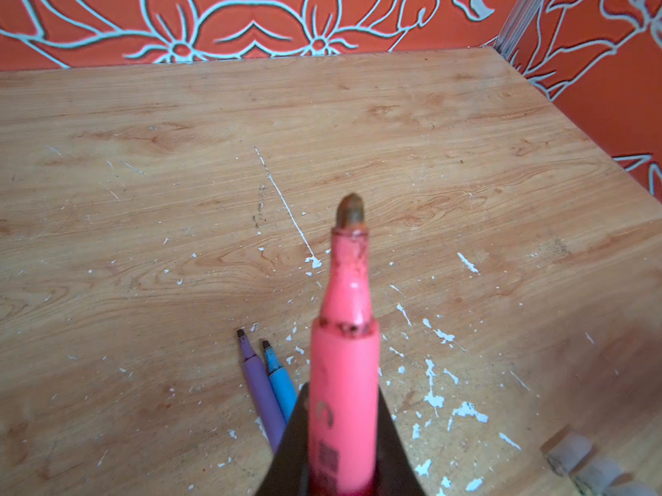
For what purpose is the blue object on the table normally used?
Drawing or colouring
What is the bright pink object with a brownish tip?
A marker pen
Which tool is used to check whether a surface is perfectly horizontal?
A spirit level
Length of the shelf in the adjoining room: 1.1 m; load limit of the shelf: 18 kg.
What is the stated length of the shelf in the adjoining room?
1.1 m
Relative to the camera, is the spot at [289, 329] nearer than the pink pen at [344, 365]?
no
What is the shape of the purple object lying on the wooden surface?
It is long, thin and roughly cylindrical, narrowing towards one end.
